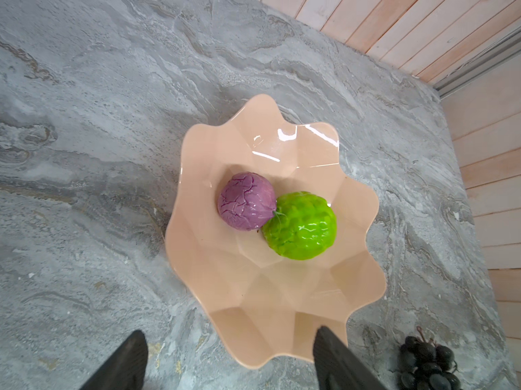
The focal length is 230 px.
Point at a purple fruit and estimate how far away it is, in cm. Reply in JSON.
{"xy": [246, 199], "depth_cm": 21.7}
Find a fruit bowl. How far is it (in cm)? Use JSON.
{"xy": [267, 296], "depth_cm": 24.7}
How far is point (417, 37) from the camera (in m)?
0.497
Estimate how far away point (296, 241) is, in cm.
23.2
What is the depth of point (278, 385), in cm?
25.0
